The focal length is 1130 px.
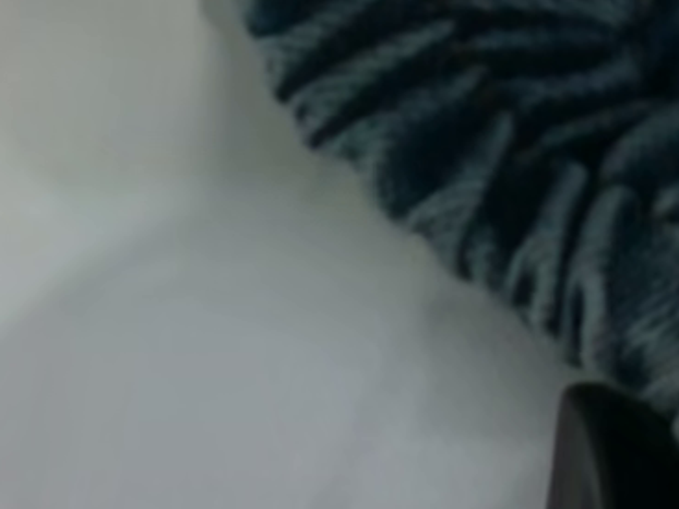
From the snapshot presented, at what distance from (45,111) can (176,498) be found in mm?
58

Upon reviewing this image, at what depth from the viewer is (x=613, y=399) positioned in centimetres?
12.5

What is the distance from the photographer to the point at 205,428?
157mm

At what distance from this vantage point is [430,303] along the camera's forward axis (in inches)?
6.13

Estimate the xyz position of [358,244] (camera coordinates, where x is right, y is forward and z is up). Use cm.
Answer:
(0.3, 15.2, 0.1)

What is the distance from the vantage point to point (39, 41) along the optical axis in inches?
5.39

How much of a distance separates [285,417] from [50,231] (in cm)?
4.2

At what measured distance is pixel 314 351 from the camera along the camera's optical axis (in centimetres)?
15.6

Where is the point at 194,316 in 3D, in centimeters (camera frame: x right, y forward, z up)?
(-2.0, 15.2, -0.8)

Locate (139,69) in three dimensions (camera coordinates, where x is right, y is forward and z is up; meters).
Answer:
(-0.025, 0.140, 0.023)

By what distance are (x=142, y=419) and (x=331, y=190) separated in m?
0.041

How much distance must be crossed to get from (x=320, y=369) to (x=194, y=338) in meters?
0.018

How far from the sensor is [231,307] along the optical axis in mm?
152

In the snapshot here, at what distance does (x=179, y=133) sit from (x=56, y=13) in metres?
0.021

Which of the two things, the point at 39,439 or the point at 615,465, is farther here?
the point at 39,439

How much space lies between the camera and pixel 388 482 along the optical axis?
164 mm

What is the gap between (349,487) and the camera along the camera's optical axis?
0.536 feet

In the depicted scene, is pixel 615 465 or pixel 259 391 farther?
pixel 259 391

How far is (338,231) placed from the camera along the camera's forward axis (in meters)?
0.151

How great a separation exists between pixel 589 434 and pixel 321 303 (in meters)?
0.047
